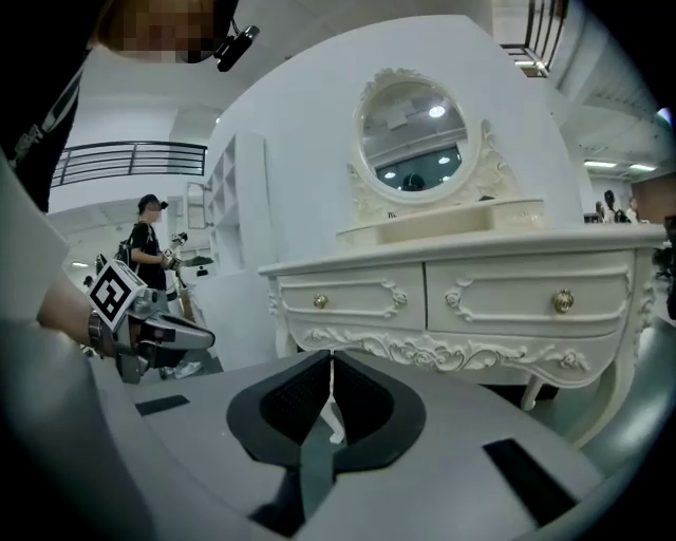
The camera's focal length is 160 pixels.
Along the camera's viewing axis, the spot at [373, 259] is 26.7 cm out.
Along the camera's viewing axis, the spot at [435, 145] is 46.7 cm out.
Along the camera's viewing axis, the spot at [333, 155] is 70.9 cm out.
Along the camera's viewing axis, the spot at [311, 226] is 87.0 cm out.
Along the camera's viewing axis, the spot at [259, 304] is 102.2 cm out.
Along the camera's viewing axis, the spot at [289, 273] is 38.4 cm out.
